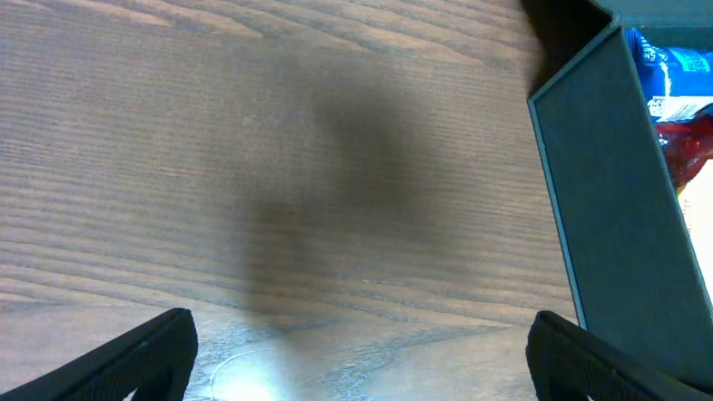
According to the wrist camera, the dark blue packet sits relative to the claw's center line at 5cm up.
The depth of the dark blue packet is 20cm.
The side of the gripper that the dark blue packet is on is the right.
